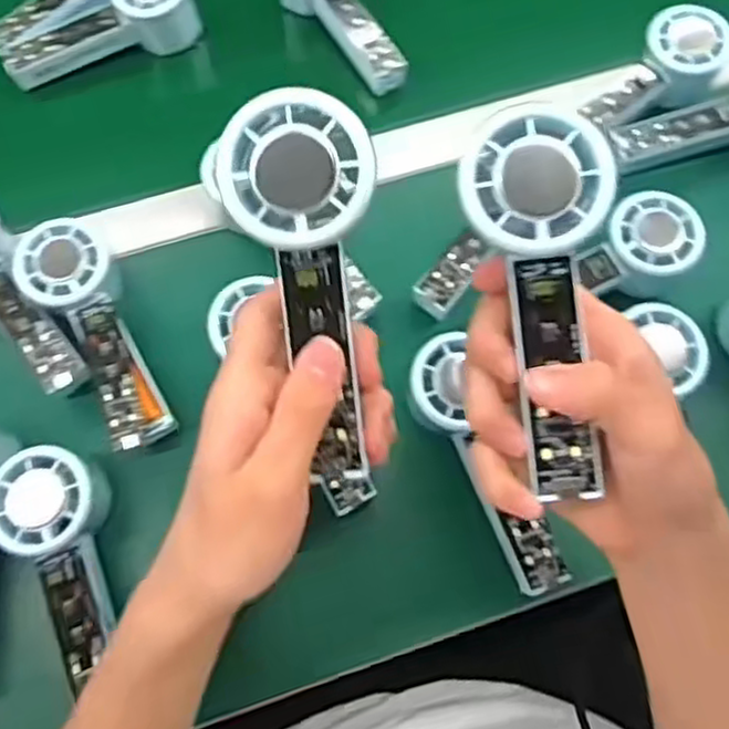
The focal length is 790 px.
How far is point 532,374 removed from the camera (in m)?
0.30

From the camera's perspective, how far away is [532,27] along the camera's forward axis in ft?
3.15

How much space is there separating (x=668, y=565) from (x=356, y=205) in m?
0.20

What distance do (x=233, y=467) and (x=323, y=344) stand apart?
0.06 metres

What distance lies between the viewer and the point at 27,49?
57.2cm

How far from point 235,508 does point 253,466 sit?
16 mm

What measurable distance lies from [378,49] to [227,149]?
348 mm

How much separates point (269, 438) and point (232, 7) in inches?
23.72

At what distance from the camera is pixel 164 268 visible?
1.881ft

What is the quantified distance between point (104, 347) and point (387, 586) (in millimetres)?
241

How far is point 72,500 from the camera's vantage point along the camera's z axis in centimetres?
45.6

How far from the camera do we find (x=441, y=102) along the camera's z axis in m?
0.98

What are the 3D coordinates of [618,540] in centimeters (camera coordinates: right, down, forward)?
(10.6, 7.0, 34.9)

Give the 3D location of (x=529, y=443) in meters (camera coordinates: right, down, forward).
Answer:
(0.064, 0.028, 0.319)

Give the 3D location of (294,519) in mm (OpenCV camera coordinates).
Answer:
(-27, 55, 308)

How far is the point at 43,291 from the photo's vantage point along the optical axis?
1.602 ft

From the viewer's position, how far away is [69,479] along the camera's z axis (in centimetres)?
45.8

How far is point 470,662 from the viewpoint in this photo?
0.57 m
